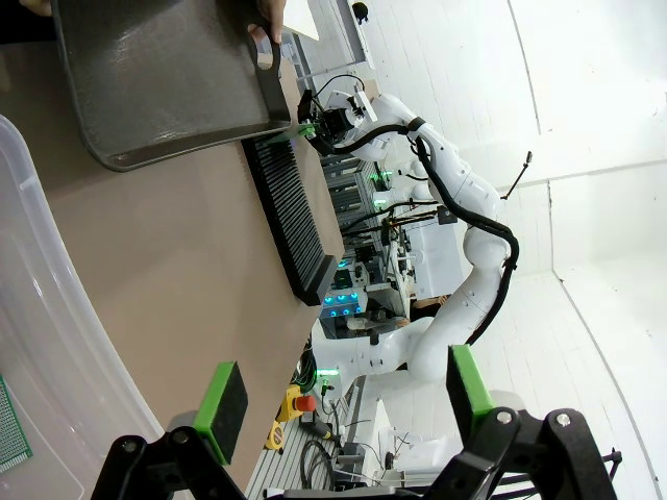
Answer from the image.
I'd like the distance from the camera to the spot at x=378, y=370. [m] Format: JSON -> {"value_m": 1.009}
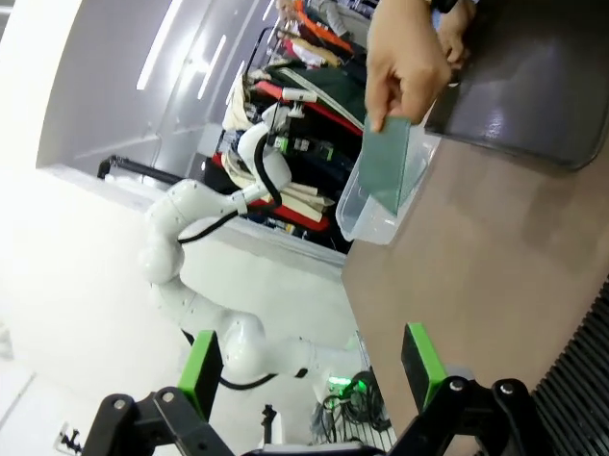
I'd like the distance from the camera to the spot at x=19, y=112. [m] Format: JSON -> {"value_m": 1.548}
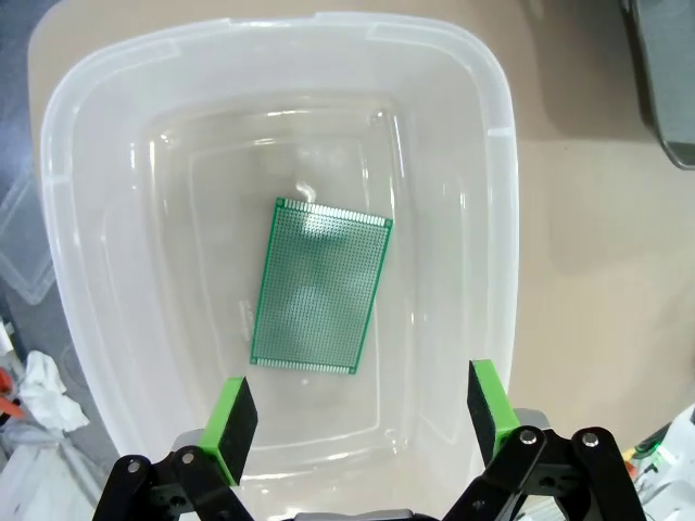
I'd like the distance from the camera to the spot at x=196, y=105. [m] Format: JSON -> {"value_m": 0.218}
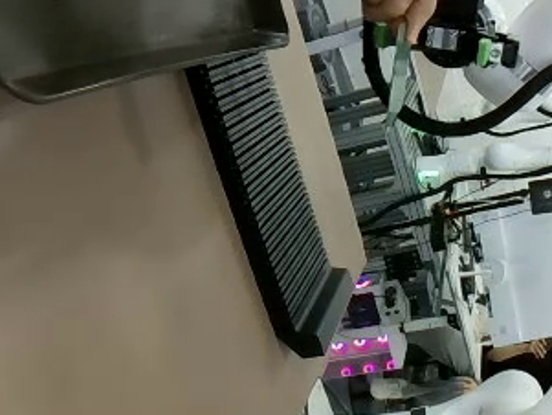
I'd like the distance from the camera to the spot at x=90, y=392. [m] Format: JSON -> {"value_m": 0.431}
